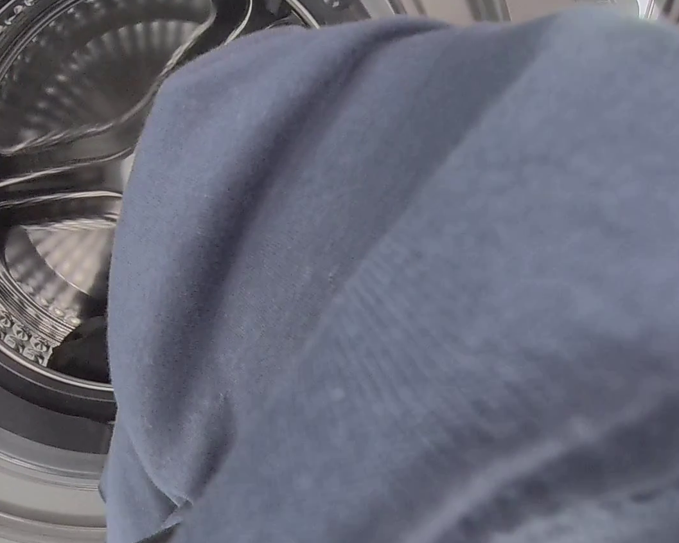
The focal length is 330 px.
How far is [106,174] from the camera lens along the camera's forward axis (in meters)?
0.35

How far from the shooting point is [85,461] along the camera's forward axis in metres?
0.15

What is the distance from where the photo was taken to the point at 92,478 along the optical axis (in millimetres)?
155

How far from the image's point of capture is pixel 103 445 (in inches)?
6.64

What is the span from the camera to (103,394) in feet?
0.67
